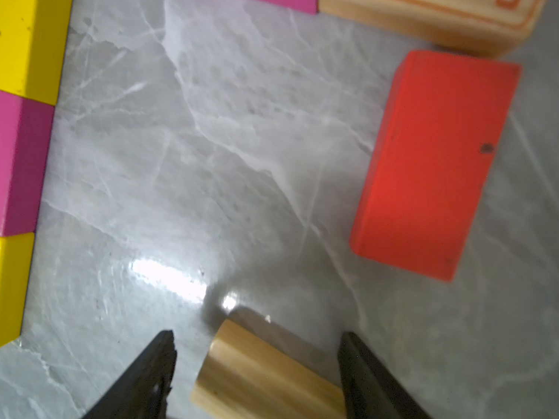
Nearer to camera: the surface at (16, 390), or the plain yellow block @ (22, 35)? The plain yellow block @ (22, 35)
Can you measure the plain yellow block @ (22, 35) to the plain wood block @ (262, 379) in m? ~0.160 m
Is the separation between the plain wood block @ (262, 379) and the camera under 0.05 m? No
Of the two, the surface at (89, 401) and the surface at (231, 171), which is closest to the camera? The surface at (231, 171)
